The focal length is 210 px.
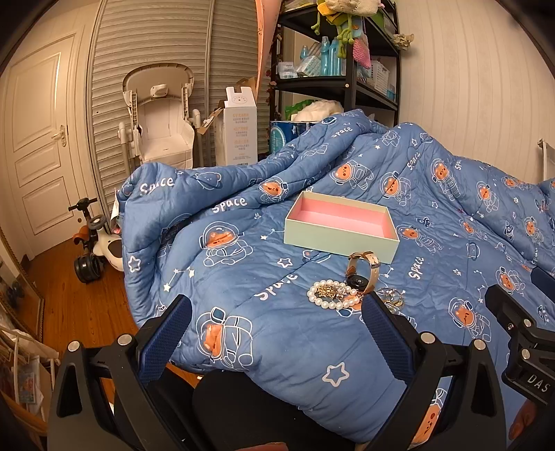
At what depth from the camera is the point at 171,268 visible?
0.308 meters

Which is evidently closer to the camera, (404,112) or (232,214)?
(232,214)

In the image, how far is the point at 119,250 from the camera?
101.8cm

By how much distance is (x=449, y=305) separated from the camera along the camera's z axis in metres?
0.240

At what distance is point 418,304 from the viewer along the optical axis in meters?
0.251

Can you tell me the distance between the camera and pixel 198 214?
0.403 m

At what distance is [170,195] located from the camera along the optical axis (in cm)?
34.1

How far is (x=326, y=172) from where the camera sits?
1.863ft

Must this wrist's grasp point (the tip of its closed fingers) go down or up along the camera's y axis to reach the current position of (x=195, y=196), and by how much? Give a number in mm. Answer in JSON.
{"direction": "up", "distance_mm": 102}

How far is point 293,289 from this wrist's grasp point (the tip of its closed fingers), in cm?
15.3

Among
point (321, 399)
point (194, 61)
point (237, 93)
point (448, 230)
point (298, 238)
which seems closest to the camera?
point (321, 399)

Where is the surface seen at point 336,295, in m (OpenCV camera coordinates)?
(0.080, 0.082, 0.269)

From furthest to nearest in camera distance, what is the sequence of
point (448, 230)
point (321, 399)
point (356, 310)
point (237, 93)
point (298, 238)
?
1. point (237, 93)
2. point (448, 230)
3. point (298, 238)
4. point (356, 310)
5. point (321, 399)

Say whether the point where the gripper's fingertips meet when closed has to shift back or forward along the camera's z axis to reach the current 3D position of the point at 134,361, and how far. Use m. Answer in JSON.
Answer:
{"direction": "back", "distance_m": 0.074}

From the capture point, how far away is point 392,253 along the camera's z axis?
0.322 metres

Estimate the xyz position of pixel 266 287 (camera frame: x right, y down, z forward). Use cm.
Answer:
(-1.4, 7.2, 27.7)

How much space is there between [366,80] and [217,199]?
942 millimetres

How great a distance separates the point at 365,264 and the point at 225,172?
327 mm

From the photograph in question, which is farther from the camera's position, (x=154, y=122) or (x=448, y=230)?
(x=154, y=122)

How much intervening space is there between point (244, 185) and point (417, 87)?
148.0cm

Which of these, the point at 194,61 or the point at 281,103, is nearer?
the point at 194,61

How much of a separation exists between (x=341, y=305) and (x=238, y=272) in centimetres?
14.6

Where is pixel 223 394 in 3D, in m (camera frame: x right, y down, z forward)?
(-0.063, 0.189, 0.192)

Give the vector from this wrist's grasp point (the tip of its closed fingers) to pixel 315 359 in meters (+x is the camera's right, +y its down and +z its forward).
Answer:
(0.039, 0.094, 0.056)

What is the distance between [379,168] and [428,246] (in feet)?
0.815

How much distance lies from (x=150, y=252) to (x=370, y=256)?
1.166 ft

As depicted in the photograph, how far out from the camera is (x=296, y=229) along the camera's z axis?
1.169 feet
